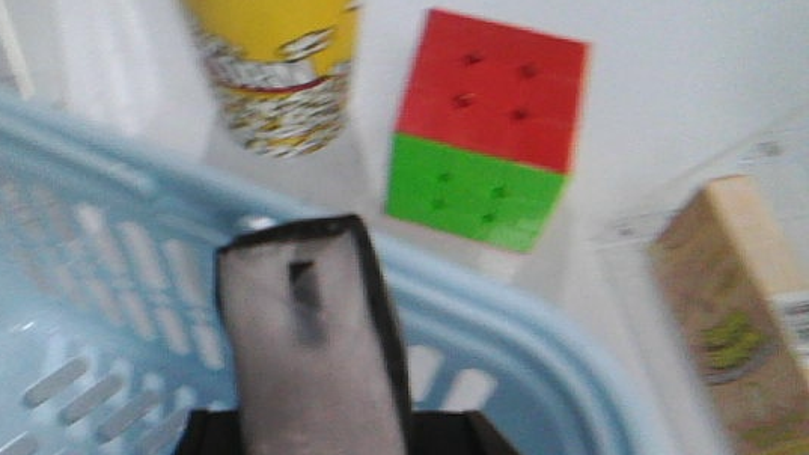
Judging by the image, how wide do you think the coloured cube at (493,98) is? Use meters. about 0.085 meters
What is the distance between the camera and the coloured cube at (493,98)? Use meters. about 0.376 meters
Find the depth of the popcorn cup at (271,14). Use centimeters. about 33.4 centimeters
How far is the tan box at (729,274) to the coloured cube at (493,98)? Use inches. about 5.6 inches
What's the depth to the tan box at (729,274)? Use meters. about 0.359 meters
